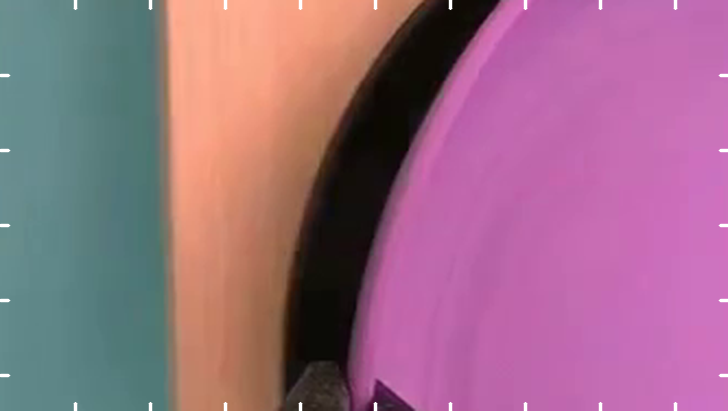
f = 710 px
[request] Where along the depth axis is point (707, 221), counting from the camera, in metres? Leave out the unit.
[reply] 0.150
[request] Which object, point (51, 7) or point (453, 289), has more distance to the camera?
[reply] point (51, 7)
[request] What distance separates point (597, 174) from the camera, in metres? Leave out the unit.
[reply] 0.140
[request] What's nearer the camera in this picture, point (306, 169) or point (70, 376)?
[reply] point (306, 169)
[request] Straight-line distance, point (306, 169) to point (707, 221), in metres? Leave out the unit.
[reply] 0.084
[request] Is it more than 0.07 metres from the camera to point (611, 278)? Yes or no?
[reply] Yes
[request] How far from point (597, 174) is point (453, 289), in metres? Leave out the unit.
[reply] 0.037
